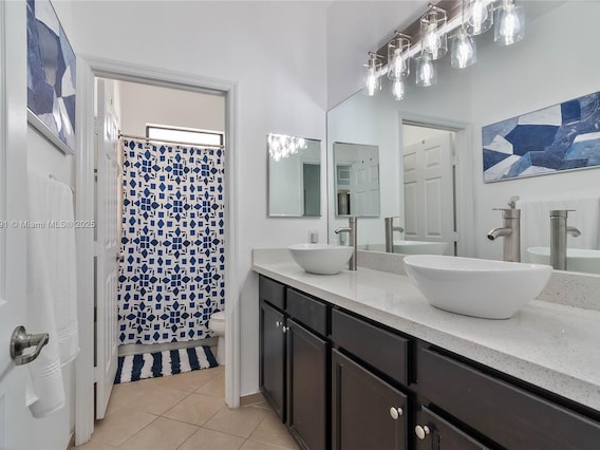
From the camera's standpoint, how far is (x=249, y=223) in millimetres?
2066

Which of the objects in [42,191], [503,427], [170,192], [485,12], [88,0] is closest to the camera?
[503,427]

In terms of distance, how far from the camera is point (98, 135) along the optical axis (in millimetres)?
1846

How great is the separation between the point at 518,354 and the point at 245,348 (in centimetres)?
173

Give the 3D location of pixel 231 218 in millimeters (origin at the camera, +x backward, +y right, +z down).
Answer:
(-2014, -440, -44)

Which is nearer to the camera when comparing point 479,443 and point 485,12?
point 479,443

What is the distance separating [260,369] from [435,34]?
215 centimetres

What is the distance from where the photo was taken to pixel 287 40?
2.24 meters

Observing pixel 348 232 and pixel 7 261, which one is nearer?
pixel 7 261

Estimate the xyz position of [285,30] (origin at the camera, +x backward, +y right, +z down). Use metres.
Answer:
(-2.23, -0.10, -1.39)

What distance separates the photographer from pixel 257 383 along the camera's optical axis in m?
2.06

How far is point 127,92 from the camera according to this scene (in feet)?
10.8

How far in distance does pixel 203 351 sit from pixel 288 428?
5.12 feet

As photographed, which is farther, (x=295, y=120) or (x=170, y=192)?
(x=170, y=192)

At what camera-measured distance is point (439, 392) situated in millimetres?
758

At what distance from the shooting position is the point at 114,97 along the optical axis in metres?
2.63

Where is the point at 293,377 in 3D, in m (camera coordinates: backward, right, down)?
(-1.57, -0.04, 0.77)

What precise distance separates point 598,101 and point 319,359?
131 cm

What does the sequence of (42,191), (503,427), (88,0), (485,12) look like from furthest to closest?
(88,0) → (485,12) → (42,191) → (503,427)

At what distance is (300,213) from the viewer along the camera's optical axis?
2.24 metres

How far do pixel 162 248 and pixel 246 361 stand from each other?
143 centimetres

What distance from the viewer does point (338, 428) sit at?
46.7 inches

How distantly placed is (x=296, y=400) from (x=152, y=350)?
6.27 ft
